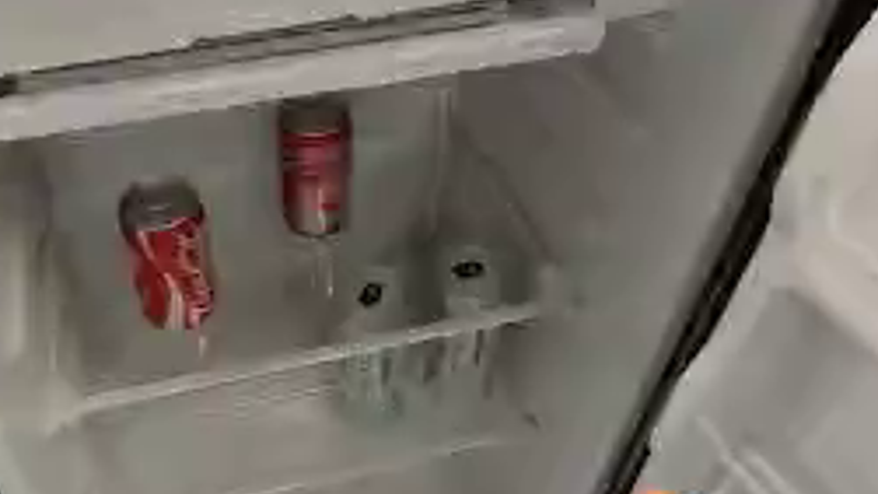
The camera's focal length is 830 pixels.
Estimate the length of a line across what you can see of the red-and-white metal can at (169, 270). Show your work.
True span: about 10.6 cm
Opposite edges: (157, 184), (178, 326)
Apparent span = sqrt((178 - 157)^2 + (326 - 184)^2) = 144 px
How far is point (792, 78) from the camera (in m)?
0.390
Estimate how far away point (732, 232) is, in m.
0.464
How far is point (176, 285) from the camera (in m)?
0.591
